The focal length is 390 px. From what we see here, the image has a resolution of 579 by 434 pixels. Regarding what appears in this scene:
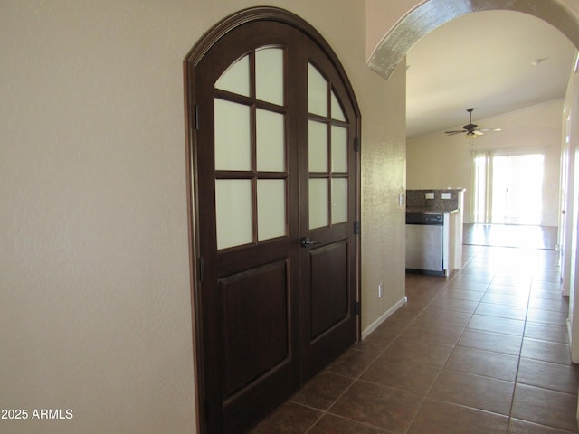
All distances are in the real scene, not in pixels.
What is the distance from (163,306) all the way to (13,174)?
71cm

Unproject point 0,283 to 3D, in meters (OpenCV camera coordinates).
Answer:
(-0.79, 0.18, 1.07)

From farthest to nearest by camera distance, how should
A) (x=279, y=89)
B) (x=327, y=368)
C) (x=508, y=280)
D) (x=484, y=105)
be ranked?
1. (x=484, y=105)
2. (x=508, y=280)
3. (x=327, y=368)
4. (x=279, y=89)

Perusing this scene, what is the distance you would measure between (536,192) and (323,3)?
1070 cm

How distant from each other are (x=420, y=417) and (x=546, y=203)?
10.8 metres

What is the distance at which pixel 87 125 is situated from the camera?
1.26 metres

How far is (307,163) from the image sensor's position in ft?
7.98

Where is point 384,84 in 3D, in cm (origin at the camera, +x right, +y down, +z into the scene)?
(83, -116, 344)

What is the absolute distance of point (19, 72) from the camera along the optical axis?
43.0 inches

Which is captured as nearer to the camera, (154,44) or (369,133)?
(154,44)

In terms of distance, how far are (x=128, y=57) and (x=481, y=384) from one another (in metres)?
2.65

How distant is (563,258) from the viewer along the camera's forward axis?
4.68 metres

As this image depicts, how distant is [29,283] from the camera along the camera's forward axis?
1135 mm

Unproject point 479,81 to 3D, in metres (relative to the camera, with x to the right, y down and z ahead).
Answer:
(3.36, -2.40, 6.98)

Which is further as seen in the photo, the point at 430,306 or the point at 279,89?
the point at 430,306

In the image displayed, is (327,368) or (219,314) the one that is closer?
(219,314)

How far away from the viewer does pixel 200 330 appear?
1716 millimetres

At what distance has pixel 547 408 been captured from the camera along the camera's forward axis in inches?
87.0

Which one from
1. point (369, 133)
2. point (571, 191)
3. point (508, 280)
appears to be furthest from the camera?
point (508, 280)

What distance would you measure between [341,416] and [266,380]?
46 centimetres

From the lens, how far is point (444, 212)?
5.18 meters

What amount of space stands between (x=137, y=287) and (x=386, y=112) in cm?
276

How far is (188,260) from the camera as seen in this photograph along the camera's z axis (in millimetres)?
1650
